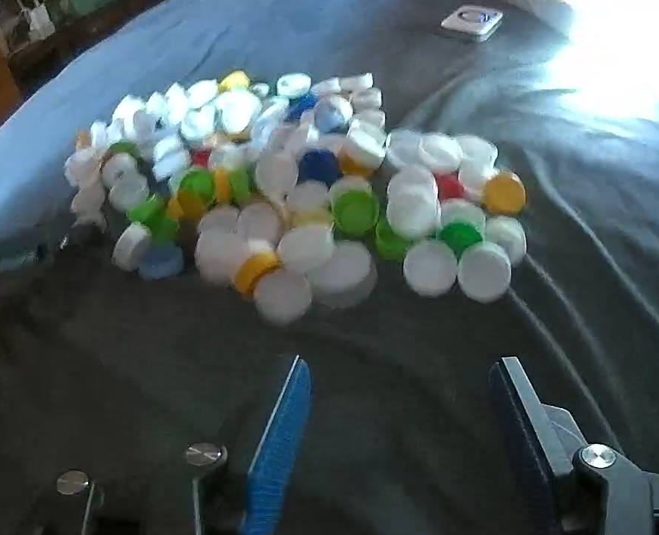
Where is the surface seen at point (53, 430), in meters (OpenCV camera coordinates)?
(-0.166, 0.096, 0.224)

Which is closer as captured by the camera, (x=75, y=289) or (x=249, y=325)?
(x=249, y=325)

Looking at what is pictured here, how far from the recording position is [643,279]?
0.813ft

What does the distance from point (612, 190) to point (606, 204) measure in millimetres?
19

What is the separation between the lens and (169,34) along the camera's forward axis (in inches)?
23.39

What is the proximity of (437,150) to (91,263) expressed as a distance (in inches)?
10.49

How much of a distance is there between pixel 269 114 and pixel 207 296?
0.612 feet

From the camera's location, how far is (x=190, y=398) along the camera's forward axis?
0.232 meters

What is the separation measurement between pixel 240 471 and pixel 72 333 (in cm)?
24.5

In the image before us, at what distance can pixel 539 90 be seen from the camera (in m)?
0.400

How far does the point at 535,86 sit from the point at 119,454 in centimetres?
47.0

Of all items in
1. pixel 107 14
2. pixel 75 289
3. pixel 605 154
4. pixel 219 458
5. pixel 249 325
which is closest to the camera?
pixel 219 458

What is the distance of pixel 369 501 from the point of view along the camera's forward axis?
0.625ft

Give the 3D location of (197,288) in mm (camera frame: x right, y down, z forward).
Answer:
(-83, 13, 279)

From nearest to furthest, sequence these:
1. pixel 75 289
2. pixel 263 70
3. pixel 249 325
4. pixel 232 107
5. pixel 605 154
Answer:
pixel 249 325
pixel 75 289
pixel 605 154
pixel 232 107
pixel 263 70

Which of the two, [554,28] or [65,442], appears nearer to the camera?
[65,442]

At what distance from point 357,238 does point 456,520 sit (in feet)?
0.581

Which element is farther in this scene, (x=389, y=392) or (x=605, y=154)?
(x=605, y=154)

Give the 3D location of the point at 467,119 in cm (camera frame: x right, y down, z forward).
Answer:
(12.0, -13.1, 37.7)

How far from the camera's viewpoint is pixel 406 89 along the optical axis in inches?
16.50

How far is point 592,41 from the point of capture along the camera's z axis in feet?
1.472

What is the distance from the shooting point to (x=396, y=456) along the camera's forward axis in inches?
7.98

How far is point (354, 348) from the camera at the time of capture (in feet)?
0.795
